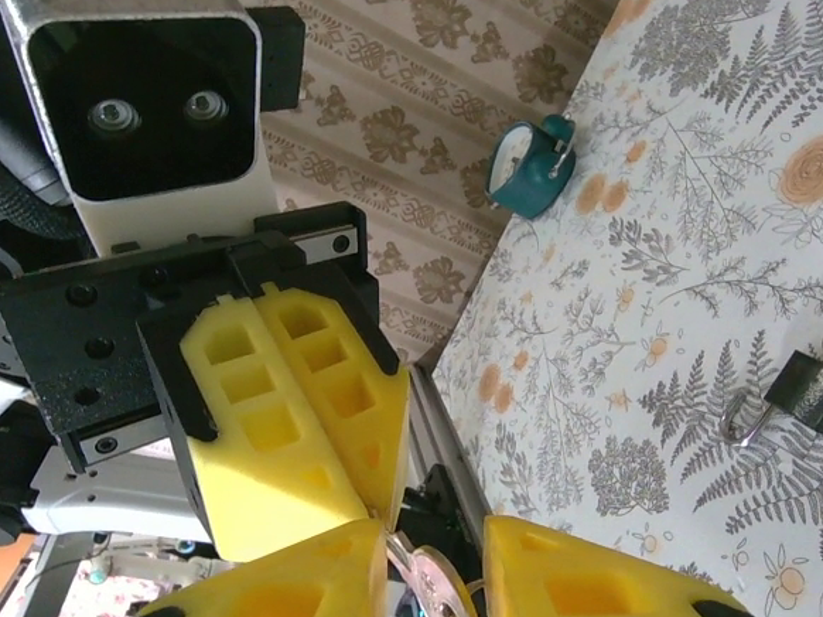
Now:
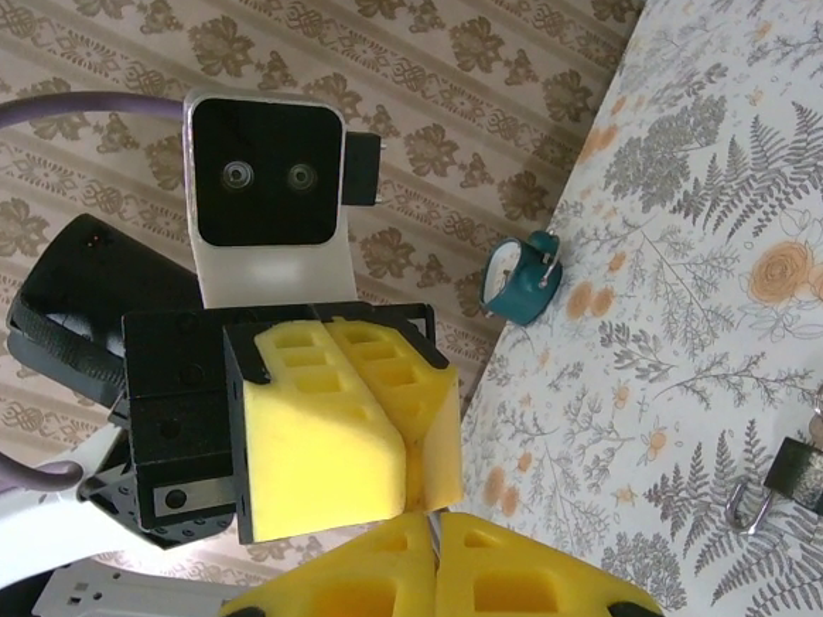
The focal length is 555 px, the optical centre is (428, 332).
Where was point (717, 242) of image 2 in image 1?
[750, 133]
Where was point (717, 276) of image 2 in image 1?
[745, 172]
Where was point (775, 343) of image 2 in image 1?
[799, 249]
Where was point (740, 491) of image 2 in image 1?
[738, 403]
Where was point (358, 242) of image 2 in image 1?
[358, 121]
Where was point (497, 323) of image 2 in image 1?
[502, 215]
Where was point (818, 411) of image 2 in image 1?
out of view
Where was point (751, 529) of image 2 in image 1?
[744, 442]
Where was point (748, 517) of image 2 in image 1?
[743, 429]
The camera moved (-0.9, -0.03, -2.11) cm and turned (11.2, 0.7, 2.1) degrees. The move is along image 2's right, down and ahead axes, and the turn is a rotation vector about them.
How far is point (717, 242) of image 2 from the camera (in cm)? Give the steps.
Same point in image 1: (750, 133)
Lens distortion: small
With the camera's turn undone = (750, 133) rotated by (-11.2, -0.7, -2.1) degrees = (720, 239)
Disparity in x = 720 − 717 = 3 px, too small to triangulate
Estimated depth ≈ 38.8 cm
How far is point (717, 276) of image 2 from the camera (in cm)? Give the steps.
Same point in image 1: (745, 172)
Lens distortion: small
With the camera's turn undone = (745, 172) rotated by (-11.2, -0.7, -2.1) degrees = (721, 275)
Disparity in x = 721 − 717 = 4 px, too small to triangulate
Estimated depth ≈ 37.6 cm
